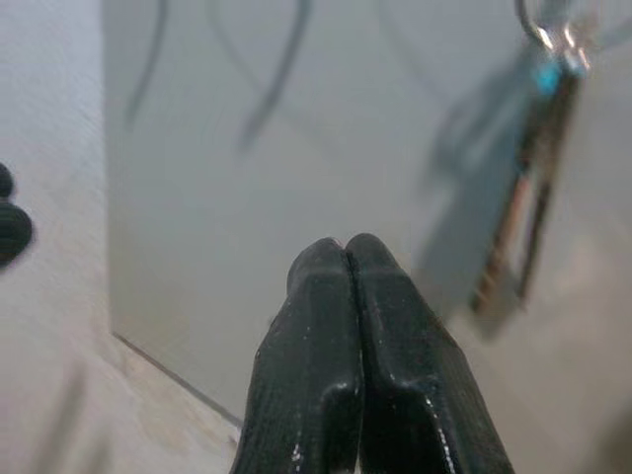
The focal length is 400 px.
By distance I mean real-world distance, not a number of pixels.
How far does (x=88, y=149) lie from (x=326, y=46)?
5.51 inches

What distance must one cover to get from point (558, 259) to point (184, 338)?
5.89 inches

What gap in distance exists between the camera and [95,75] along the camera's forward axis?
0.174m

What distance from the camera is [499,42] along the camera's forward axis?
84 millimetres

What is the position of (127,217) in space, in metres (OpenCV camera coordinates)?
(-0.085, -0.005, 0.182)

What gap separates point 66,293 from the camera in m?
0.243

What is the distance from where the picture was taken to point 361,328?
66 mm

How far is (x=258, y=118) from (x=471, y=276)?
0.078 meters

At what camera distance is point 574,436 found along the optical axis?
0.092 metres

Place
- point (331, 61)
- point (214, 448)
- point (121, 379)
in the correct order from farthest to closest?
point (121, 379)
point (214, 448)
point (331, 61)

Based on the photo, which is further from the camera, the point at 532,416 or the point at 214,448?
the point at 214,448

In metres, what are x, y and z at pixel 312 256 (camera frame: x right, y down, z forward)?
(0.000, 0.006, 0.092)

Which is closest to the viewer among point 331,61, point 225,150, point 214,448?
point 331,61

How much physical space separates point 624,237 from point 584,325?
0.82 inches

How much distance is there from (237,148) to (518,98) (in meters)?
0.084

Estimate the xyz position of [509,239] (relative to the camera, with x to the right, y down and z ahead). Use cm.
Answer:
(4.4, 0.2, 9.0)

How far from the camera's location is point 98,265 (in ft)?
0.689

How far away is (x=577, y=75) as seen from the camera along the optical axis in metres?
0.076

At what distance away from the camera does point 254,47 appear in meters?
0.121

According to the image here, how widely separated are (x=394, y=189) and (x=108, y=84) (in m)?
0.136

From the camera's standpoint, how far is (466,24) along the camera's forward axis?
0.087 m

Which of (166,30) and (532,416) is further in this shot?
(166,30)

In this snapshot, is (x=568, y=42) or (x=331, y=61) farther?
(x=331, y=61)
